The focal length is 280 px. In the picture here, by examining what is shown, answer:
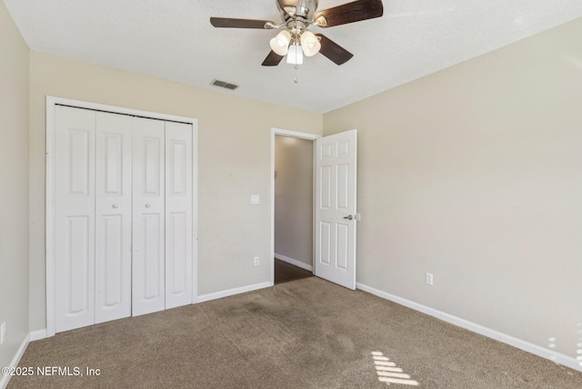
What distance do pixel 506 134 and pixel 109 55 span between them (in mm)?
3489

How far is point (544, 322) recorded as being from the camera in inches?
83.1

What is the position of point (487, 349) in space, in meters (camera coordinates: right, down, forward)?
(1.57, 1.23, 2.21)

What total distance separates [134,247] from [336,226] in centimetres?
239

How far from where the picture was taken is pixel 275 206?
527 centimetres

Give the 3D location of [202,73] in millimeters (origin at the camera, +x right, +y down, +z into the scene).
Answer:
(-903, -1232, 2818)

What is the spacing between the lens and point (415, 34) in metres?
2.13

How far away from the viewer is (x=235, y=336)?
2.40 m

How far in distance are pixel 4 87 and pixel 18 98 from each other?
34 cm

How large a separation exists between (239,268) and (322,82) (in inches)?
94.9

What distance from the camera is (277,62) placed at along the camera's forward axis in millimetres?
2146

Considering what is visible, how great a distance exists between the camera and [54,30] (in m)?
2.10

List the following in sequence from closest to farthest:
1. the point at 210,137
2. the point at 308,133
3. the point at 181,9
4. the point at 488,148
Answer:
the point at 181,9
the point at 488,148
the point at 210,137
the point at 308,133

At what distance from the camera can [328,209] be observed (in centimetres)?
385

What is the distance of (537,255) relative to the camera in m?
2.14

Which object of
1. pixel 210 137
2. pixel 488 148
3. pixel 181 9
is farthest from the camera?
pixel 210 137

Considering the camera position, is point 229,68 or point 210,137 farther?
point 210,137

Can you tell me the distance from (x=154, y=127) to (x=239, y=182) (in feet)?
3.66

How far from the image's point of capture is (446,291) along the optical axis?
270 cm

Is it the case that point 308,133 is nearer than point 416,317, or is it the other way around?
point 416,317

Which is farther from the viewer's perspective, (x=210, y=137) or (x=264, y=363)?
(x=210, y=137)

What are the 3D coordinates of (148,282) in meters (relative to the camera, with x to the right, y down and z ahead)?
(-1.47, 0.91, 2.86)

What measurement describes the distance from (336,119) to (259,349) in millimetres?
3049
